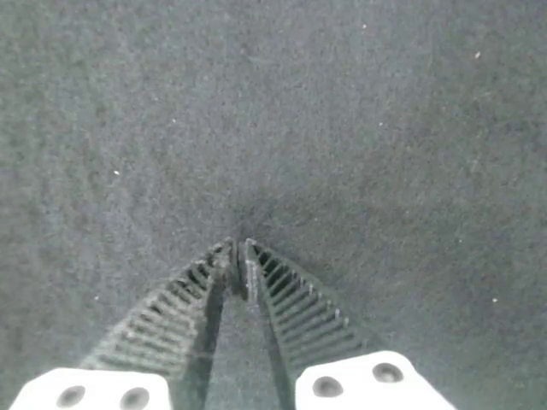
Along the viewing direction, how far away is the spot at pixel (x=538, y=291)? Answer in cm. The spot at pixel (x=538, y=291) lies at roughly 13.7 cm from the camera.
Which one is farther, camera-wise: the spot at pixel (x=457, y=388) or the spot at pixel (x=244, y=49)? Of the spot at pixel (x=457, y=388) and the spot at pixel (x=244, y=49), the camera is farther from the spot at pixel (x=457, y=388).
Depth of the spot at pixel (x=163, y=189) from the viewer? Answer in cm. Relative to the camera, the spot at pixel (x=163, y=189) sits at a depth of 12.9 cm.
